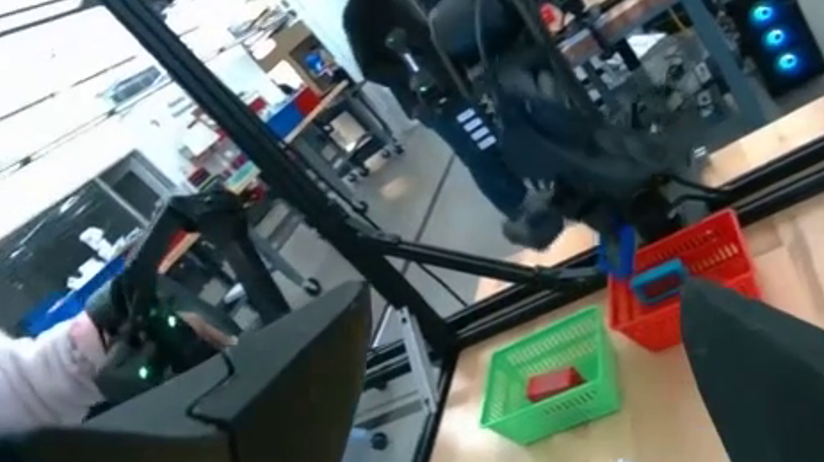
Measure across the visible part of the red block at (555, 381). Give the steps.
Real span ≈ 5.9 cm
Opposite edges: (527, 391), (580, 374)
Apparent span = √((580 - 527)² + (391 - 374)²) = 56 px
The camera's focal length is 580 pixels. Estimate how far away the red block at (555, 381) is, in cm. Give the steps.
Distance from the camera = focal length · real span / apparent span = 580 · 5.9 / 56 = 61.1 cm
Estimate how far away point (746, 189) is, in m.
0.699
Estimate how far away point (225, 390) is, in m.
0.065
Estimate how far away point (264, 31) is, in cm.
470.8
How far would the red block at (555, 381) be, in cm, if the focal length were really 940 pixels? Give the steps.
Distance from the camera = focal length · real span / apparent span = 940 · 5.9 / 56 = 99.0 cm
